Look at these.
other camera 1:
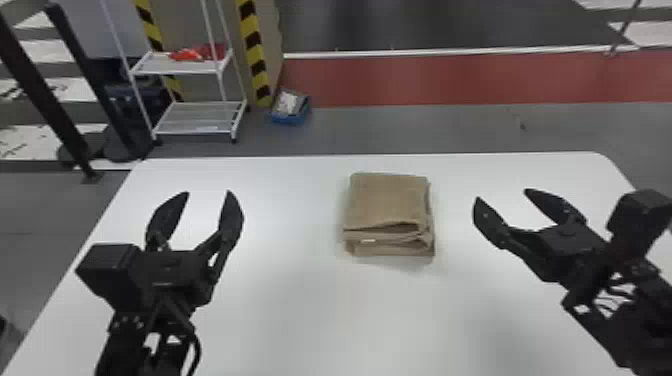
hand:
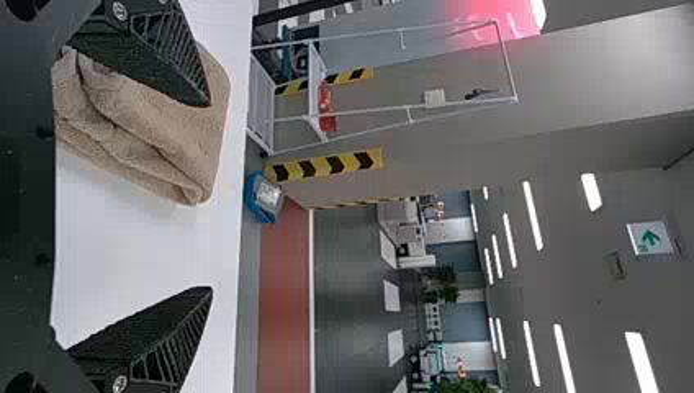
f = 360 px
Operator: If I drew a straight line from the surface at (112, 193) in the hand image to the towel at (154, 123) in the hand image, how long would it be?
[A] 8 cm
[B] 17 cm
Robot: A
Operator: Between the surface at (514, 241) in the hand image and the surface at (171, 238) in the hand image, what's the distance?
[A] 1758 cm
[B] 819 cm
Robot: B
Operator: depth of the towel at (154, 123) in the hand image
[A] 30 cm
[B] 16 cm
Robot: A
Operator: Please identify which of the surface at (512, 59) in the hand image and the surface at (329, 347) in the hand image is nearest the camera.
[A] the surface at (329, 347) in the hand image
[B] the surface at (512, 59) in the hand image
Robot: B
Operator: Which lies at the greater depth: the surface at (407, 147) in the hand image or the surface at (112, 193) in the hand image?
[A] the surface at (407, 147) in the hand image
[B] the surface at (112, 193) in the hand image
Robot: A
